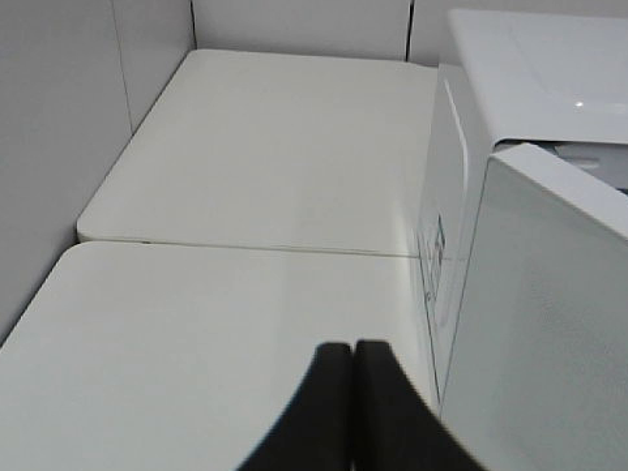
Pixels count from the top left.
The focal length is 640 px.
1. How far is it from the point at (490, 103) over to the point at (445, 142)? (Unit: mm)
About 128 mm
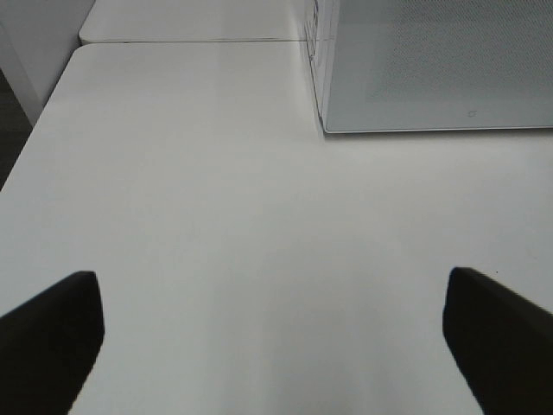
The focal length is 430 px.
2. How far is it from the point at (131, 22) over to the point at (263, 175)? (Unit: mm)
About 434 mm
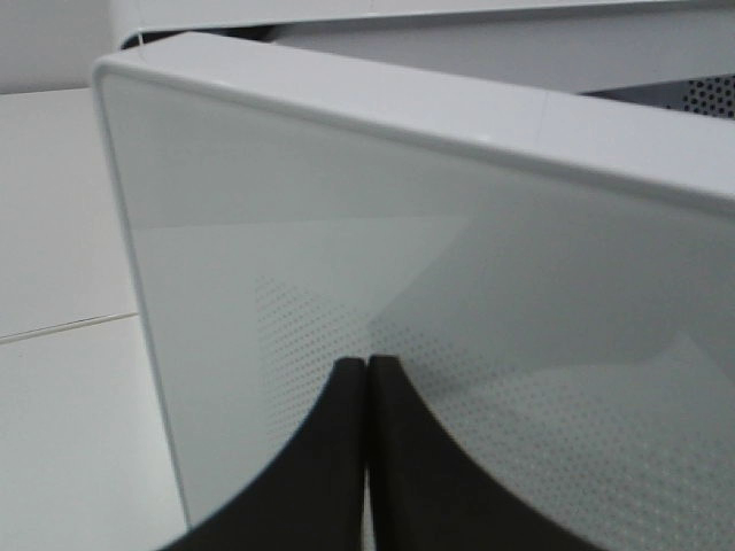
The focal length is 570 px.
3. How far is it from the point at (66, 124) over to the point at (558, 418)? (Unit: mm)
About 824 mm
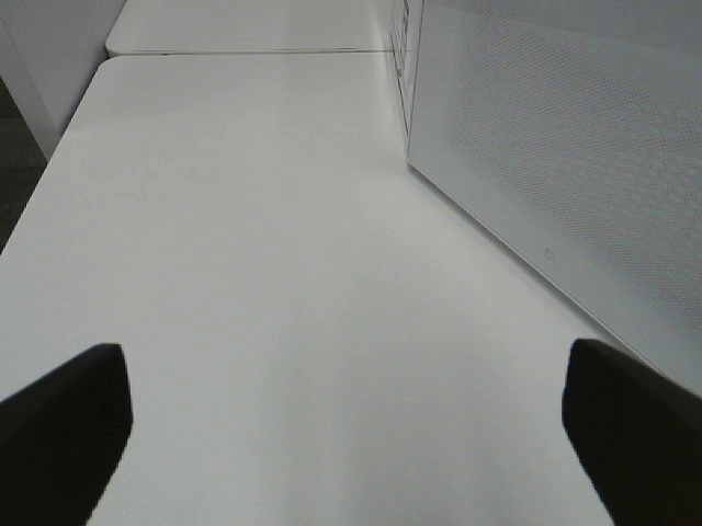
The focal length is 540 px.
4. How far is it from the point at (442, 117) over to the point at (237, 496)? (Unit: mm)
About 334 mm
